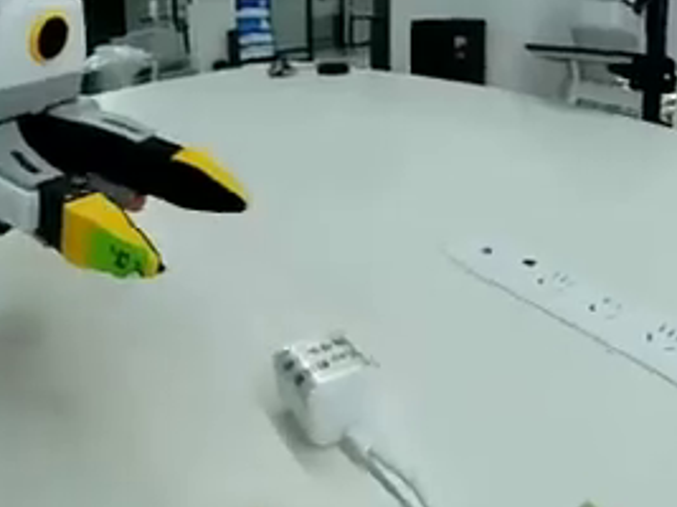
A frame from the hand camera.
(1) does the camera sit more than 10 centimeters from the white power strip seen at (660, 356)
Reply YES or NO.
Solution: YES
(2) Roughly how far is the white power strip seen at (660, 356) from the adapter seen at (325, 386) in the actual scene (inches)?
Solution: 7.2 inches
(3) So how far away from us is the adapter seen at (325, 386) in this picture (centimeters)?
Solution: 20.8 centimeters
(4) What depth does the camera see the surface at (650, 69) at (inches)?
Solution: 29.5 inches
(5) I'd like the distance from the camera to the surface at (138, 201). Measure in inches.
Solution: 11.6 inches
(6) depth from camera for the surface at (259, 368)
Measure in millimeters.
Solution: 274 millimeters
